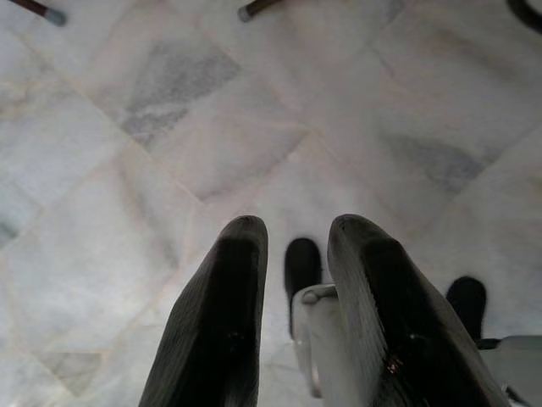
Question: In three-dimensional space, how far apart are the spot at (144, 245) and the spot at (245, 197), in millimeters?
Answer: 216 mm

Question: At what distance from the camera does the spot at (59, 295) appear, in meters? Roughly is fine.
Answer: 0.67 m

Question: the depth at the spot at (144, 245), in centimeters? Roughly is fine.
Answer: 66 cm

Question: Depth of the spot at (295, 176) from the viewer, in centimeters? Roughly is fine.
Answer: 64 cm

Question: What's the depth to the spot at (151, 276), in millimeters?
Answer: 658 mm

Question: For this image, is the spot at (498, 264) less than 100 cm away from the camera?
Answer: yes

